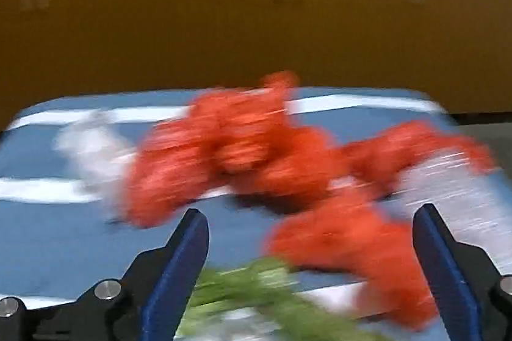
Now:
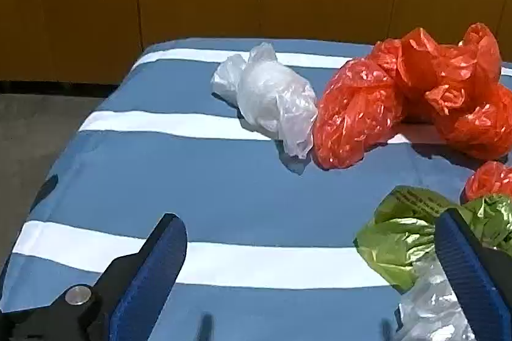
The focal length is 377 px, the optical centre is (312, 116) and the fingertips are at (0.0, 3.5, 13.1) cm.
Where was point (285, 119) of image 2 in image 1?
[103, 184]
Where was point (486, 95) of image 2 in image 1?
[286, 147]
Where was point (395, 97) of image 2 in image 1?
[203, 154]
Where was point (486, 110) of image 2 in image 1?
[287, 162]
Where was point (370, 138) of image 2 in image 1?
[178, 196]
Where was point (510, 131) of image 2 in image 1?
[320, 179]
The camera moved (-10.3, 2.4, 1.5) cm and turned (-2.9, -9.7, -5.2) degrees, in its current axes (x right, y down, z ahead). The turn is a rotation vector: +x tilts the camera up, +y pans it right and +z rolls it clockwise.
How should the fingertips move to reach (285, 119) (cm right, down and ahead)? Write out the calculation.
Match in image 1: (103, 184)
Lens distortion: too large to triangulate
Depth ~ 25.5 cm
Right of the camera = (x - centre x) * depth / focal length = (285 - 312) * 25.5 / 377 = -1.8 cm
Down from the camera = (y - centre y) * depth / focal length = (119 - 116) * 25.5 / 377 = 0.2 cm
Offset = (right, down, depth) - fingertips = (-1.8, 0.2, 25.5) - (0.0, 3.5, 13.1) = (-1.8, -3.3, 12.4) cm
Is that point where the fingertips would close? no
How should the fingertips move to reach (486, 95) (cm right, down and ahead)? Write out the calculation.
Match in image 1: (286, 147)
Lens distortion: too large to triangulate
Depth ~ 25.7 cm
Right of the camera ~ 12.8 cm
Down from the camera ~ -1.6 cm
Offset = (right, down, depth) - fingertips = (12.8, -1.6, 25.7) - (0.0, 3.5, 13.1) = (12.8, -5.1, 12.6) cm
Is that point where the fingertips would close? no
